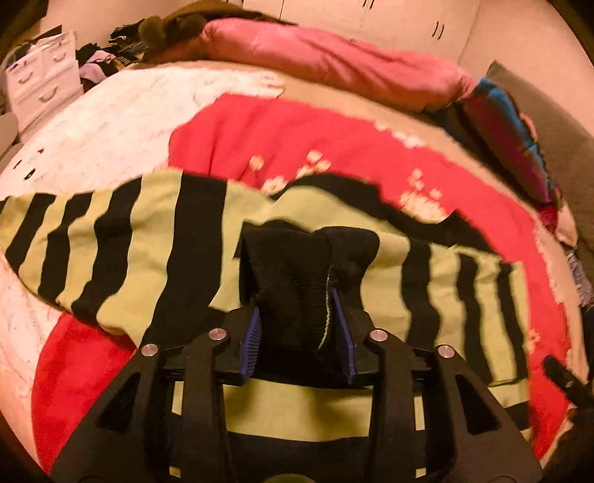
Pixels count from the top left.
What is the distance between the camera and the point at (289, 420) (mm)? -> 114 mm
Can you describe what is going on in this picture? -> A black gripper is over a black and yellow striped garment, with part of the dark fabric bunched up between its jaws. The garment lies on a red floral cloth, with pink rolled fabric and a colorful cushion behind it. White drawers and cupboard doors are in the background.
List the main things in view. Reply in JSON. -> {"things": ["striped long-sleeved garment", "red floral cloth", "pink rolled fabric", "multicolored cushion", "white drawers", "cupboard doors", "black gripper"]}
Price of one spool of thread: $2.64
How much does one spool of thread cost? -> $2.64
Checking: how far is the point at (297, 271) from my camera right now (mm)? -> 117 mm
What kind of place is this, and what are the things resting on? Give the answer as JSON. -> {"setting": "a room that looks like a bedroom", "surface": "what looks like a bed, covered with pale and red floral cloth"}
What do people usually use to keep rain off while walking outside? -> An umbrella
